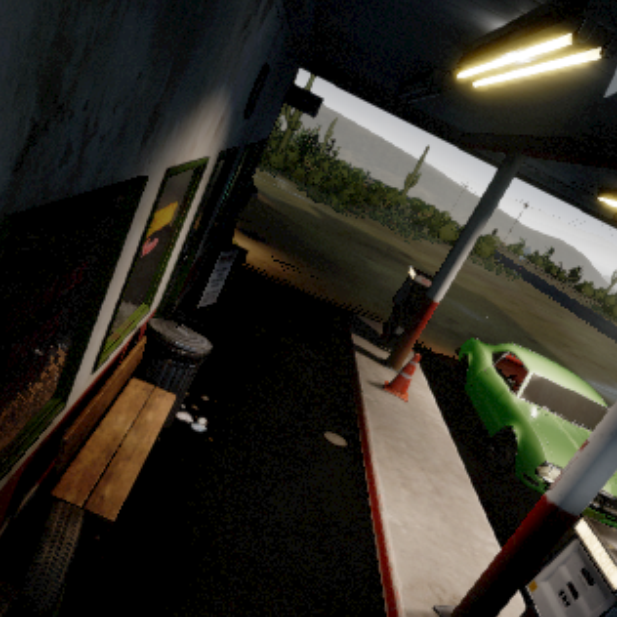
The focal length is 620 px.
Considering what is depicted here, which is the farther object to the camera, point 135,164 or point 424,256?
point 424,256

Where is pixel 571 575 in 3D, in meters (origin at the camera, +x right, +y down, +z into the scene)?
(1.75, 1.80, 4.15)

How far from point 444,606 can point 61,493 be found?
11.0 ft

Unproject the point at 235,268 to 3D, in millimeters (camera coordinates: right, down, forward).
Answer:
(-1345, -657, 11242)

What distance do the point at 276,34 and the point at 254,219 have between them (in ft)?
42.5

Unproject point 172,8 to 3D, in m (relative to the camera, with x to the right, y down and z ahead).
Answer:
(-0.59, -1.25, 2.80)

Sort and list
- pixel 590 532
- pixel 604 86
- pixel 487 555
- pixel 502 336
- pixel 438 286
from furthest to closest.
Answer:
1. pixel 502 336
2. pixel 438 286
3. pixel 487 555
4. pixel 604 86
5. pixel 590 532

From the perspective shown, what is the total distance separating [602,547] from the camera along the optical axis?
3.96 meters

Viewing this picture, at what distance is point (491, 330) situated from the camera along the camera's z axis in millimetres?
21218

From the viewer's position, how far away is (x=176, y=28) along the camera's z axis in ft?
9.81

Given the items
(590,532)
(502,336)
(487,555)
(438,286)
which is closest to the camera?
(590,532)

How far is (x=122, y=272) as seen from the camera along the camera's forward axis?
4084mm

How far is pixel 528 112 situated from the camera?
309 inches

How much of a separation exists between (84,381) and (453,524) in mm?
4365

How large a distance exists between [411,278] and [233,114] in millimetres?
6364

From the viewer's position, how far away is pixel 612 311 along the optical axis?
61.3 metres

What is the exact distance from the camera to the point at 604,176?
32.9 ft

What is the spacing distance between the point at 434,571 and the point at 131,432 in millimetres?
3078

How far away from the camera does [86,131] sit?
2333mm

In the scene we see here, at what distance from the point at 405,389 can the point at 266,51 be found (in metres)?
5.31

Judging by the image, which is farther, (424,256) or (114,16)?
(424,256)

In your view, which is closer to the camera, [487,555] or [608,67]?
[608,67]

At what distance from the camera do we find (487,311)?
85.5ft
